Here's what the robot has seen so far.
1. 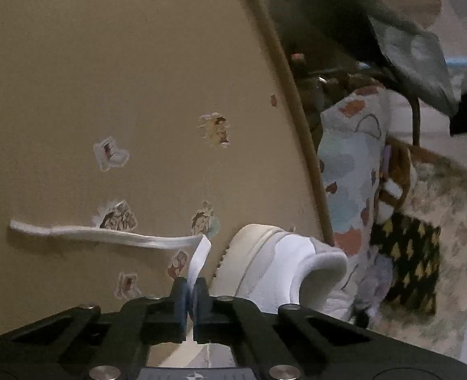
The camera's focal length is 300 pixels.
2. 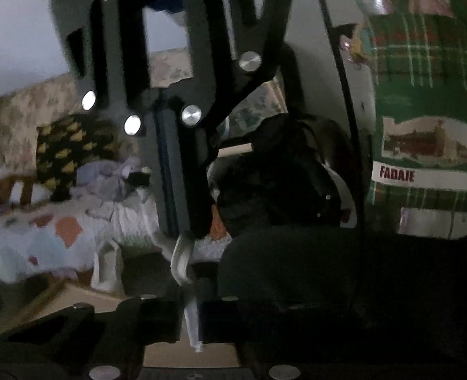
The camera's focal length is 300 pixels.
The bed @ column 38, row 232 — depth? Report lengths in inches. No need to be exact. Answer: about 31 inches
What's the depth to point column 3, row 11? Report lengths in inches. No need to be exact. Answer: about 42 inches
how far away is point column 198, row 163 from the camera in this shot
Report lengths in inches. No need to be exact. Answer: about 4 inches
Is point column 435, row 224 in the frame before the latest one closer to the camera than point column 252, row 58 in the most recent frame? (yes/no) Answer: no
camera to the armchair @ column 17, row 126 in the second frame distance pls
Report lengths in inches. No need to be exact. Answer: about 46 inches
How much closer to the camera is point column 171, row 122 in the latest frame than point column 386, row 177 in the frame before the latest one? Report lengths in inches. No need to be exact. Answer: 39 inches
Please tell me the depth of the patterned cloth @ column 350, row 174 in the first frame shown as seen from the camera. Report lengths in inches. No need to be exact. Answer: about 36 inches
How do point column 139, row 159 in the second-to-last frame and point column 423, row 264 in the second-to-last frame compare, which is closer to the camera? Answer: point column 139, row 159 in the second-to-last frame
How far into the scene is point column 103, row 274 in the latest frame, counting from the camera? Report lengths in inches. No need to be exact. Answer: about 28 inches
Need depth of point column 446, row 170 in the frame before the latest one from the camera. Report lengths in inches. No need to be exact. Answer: about 50 inches
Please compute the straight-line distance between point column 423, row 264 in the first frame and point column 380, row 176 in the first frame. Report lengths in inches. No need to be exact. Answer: about 16 inches
